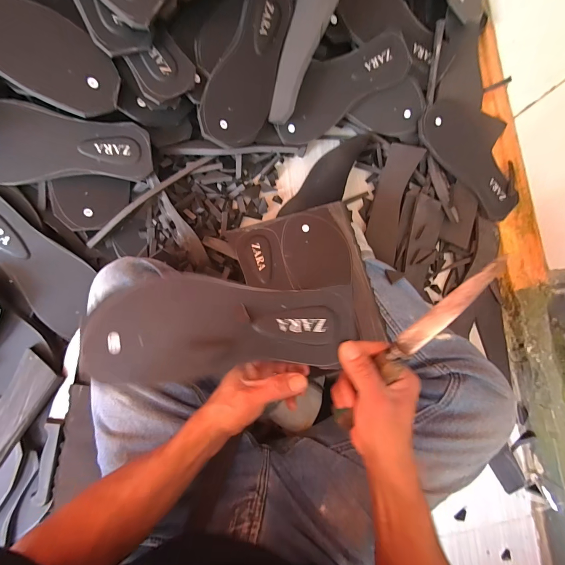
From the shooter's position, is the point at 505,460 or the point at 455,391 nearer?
the point at 455,391

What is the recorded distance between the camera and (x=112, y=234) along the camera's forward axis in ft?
1.474

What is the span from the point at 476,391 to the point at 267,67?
1.853 ft

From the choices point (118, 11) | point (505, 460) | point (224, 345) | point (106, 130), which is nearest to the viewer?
point (224, 345)

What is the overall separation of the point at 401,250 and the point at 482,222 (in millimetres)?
172

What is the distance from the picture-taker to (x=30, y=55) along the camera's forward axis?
0.356 meters

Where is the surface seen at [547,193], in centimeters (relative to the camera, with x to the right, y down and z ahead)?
(47.1, -15.9, 51.1)

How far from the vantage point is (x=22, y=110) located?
374 millimetres

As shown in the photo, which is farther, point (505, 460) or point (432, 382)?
point (505, 460)

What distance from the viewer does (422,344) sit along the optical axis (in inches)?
9.66

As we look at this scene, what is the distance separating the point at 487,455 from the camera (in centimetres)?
35.5

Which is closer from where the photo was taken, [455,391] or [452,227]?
[455,391]

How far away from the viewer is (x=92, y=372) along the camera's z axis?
25.4 centimetres

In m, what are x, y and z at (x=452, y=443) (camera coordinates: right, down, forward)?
(0.214, 0.203, 0.360)

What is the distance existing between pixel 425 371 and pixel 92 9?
0.640 metres

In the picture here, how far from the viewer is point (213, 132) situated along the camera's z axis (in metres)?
0.448

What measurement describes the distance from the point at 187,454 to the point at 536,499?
65.7 cm

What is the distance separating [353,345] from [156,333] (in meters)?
0.185

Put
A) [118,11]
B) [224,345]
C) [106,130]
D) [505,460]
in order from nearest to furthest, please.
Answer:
[224,345] → [118,11] → [106,130] → [505,460]

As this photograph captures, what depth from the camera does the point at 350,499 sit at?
0.366m

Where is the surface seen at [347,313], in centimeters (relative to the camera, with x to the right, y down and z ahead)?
(6.4, 3.0, 28.2)

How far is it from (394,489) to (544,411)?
467mm

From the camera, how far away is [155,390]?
360 mm
